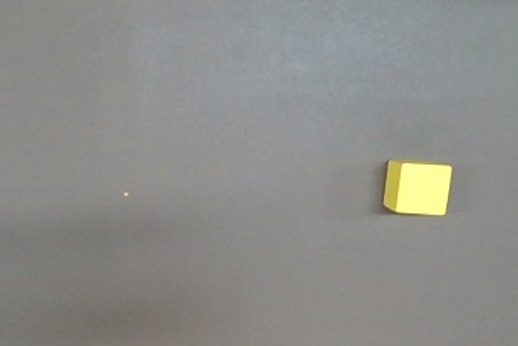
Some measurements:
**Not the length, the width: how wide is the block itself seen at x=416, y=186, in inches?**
2.3 inches

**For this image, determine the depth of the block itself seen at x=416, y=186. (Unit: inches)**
22.6 inches

